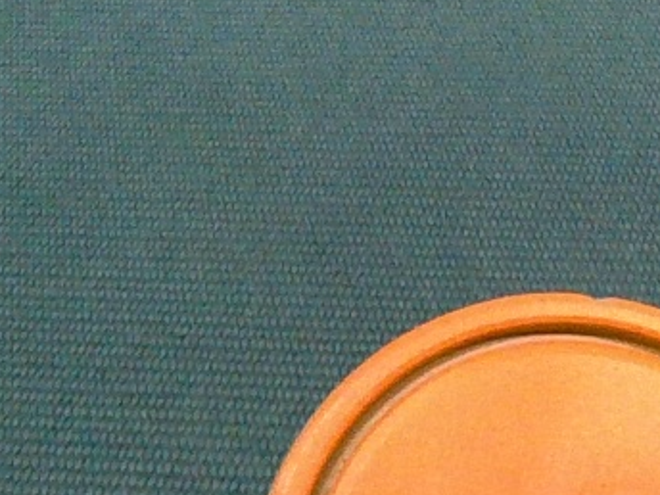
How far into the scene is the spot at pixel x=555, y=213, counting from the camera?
~16.1 cm
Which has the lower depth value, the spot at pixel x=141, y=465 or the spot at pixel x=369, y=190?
the spot at pixel x=141, y=465
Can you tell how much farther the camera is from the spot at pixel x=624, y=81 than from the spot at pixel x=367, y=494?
~11.6 cm
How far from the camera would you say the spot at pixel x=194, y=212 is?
~17.3 cm
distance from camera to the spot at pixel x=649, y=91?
~17.8 cm
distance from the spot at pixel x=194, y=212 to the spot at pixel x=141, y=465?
~5.6 cm
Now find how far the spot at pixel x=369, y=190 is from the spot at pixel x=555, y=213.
~4.1 cm
